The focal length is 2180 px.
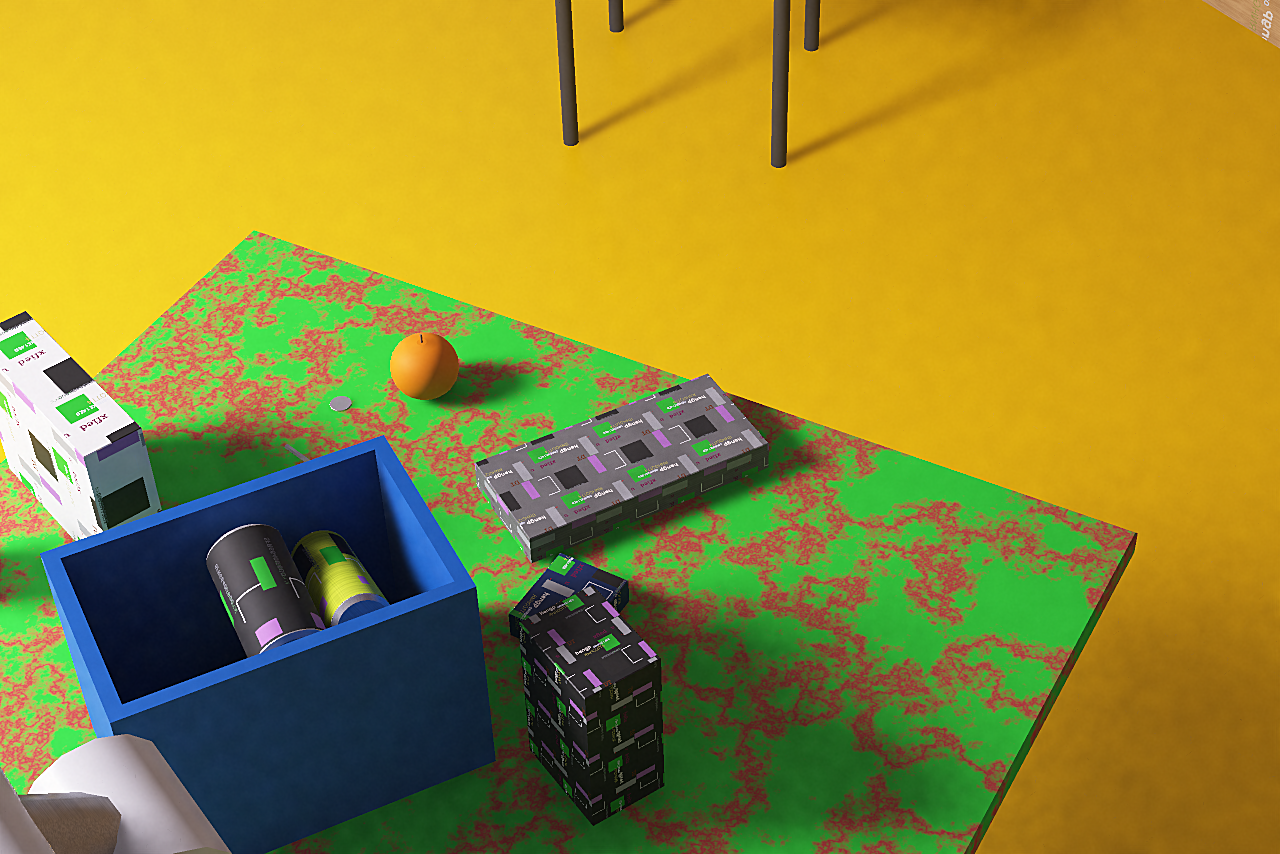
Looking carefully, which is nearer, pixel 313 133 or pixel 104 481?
pixel 104 481

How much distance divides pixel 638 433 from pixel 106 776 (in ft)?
2.769

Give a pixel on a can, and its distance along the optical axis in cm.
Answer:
[335, 578], 179.8 cm

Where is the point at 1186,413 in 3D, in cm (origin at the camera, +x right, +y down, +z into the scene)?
(84.6, -2.1, 338.0)

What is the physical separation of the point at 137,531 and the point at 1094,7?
291.0 cm

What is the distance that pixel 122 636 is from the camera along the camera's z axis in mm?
1854

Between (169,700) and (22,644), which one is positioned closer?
(169,700)

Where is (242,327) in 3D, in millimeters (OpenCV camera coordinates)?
(-422, -106, 2321)

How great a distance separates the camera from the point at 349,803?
182.9 centimetres

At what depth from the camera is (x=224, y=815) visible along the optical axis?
1766 millimetres

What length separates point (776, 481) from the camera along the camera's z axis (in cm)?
212.9

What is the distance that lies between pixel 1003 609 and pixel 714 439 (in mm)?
328

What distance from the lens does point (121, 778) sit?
54.78 inches

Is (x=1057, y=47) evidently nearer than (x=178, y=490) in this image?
No

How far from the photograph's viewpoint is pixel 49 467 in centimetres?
203.9

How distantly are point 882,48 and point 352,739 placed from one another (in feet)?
8.709

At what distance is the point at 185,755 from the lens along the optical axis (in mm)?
1701

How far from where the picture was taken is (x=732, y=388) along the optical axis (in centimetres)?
345.0
